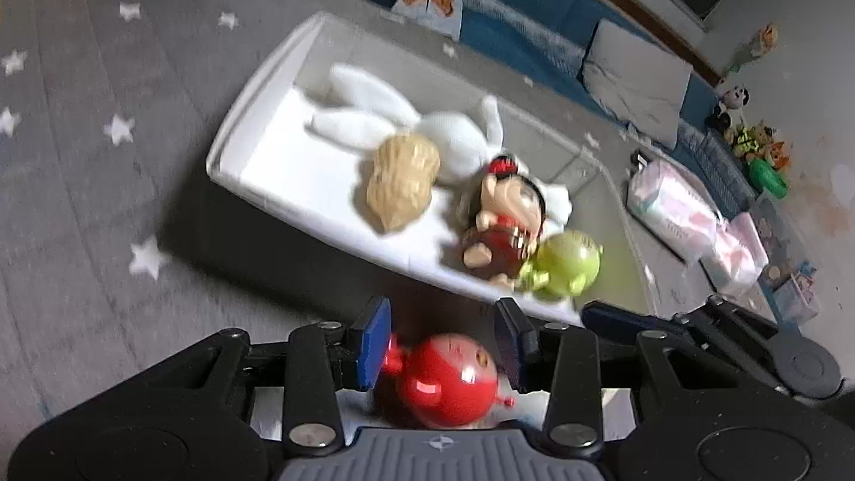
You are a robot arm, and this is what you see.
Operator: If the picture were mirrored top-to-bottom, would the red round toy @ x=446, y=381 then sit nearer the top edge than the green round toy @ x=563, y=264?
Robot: yes
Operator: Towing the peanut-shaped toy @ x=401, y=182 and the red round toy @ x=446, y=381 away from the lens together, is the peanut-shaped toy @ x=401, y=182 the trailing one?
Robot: no
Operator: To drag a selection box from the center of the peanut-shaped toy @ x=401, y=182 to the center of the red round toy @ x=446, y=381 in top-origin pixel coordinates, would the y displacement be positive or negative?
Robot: positive
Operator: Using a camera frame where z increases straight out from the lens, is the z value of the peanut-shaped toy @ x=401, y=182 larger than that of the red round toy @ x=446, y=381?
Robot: yes
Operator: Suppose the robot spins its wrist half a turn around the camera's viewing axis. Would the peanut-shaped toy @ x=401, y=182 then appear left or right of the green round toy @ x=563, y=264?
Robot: right
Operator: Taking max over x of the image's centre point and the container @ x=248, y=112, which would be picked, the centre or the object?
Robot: the centre
